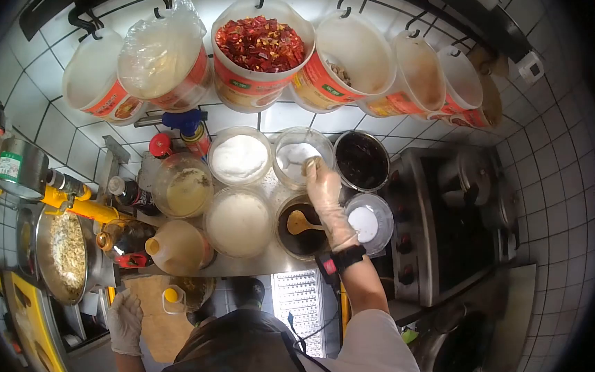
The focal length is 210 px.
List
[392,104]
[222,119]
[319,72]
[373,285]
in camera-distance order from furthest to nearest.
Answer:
[222,119], [373,285], [392,104], [319,72]

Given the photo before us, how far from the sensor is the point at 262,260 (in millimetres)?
1002

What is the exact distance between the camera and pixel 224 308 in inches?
45.09

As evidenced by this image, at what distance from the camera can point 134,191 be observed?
39.5 cm

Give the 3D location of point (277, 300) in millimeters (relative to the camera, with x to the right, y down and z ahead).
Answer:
(-123, 748, 1241)

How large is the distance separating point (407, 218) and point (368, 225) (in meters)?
0.331

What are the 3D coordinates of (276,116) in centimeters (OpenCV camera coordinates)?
(-6.4, -21.8, 64.8)

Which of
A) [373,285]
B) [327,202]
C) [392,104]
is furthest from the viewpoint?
[327,202]

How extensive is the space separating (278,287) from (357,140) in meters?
1.042

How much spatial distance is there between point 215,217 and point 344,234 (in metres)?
0.328

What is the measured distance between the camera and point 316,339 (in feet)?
3.906

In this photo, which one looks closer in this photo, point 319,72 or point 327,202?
point 319,72

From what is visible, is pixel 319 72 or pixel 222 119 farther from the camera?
pixel 222 119

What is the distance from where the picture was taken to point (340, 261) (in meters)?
0.402

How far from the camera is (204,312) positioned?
3.735 feet

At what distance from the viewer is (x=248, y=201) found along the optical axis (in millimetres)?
557

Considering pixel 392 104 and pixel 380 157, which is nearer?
pixel 392 104

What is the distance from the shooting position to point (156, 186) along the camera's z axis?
0.490m

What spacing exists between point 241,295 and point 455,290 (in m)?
1.188

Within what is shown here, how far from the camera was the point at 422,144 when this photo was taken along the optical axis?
0.789 metres

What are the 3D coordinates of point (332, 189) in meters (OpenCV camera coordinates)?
(0.071, 0.007, 0.432)

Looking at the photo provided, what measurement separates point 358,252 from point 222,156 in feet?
1.421

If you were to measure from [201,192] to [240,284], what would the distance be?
87.2 centimetres
